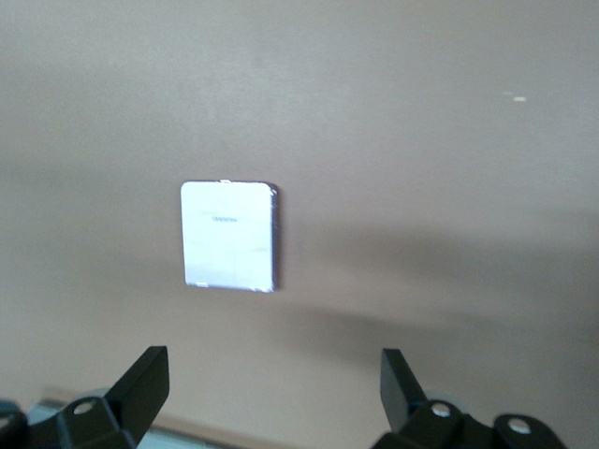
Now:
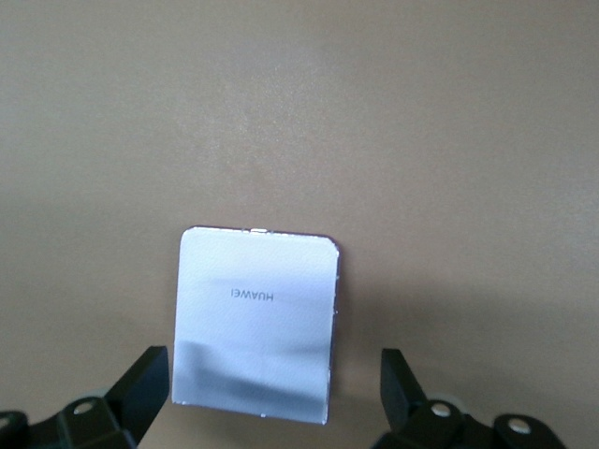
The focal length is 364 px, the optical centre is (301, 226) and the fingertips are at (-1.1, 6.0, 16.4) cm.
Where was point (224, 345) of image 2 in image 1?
[211, 249]
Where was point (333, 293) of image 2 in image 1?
[270, 215]
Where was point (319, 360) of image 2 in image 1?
[266, 255]
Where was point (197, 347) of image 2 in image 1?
[197, 253]
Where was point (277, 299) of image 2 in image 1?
[238, 221]
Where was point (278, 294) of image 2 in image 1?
[238, 218]
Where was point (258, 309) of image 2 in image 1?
[228, 227]
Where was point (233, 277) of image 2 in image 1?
[213, 209]
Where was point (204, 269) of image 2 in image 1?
[196, 206]
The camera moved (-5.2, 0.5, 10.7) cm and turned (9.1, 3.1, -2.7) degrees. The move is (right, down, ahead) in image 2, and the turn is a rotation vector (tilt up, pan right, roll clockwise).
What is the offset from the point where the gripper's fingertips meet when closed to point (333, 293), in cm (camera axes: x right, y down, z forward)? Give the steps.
Same point in image 1: (270, 215)
Lens distortion: small
With the camera's turn undone = (270, 215) rotated by (-9.1, -3.1, 2.7) degrees = (249, 271)
Disparity in x = 249 − 333 = -84 px
Pixels from centre = 249 − 301 = -52 px
Depth = (focal length × move right − pixels from centre × move ahead) / disparity = (364 × (-5.2) − (-52) × 10.7) / (-84) = (-1892.8 − (-556.4)) / (-84) = -1336.4 / (-84) = 15.9 cm
Right of the camera = (x − centre x) × depth / focal length = (333 − 301) × 15.9 / 364 = 1.4 cm
Down from the camera = (y − centre y) × depth / focal length = (293 − 226) × 15.9 / 364 = 2.9 cm
Offset = (right, down, depth) − fingertips = (1.4, 2.9, 15.9) − (-1.1, 6.0, 16.4) = (2.5, -3.1, -0.5) cm
Is that point where the fingertips would close? no
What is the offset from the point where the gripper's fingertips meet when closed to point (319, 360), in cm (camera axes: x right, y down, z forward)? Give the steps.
Same point in image 1: (266, 255)
Lens distortion: small
With the camera's turn undone = (266, 255) rotated by (-9.1, -3.1, 2.7) degrees = (242, 313)
Disparity in x = 242 − 319 = -77 px
Pixels from centre = 242 − 301 = -59 px
Depth = (focal length × move right − pixels from centre × move ahead) / disparity = (364 × (-5.2) − (-59) × 10.7) / (-77) = (-1892.8 − (-631.3)) / (-77) = -1261.5 / (-77) = 16.4 cm
Right of the camera = (x − centre x) × depth / focal length = (319 − 301) × 16.4 / 364 = 0.8 cm
Down from the camera = (y − centre y) × depth / focal length = (360 − 226) × 16.4 / 364 = 6.0 cm
Offset = (right, down, depth) − fingertips = (0.8, 6.0, 16.4) − (-1.1, 6.0, 16.4) = (1.9, 0.0, 0.0) cm
Is that point where the fingertips would close? yes
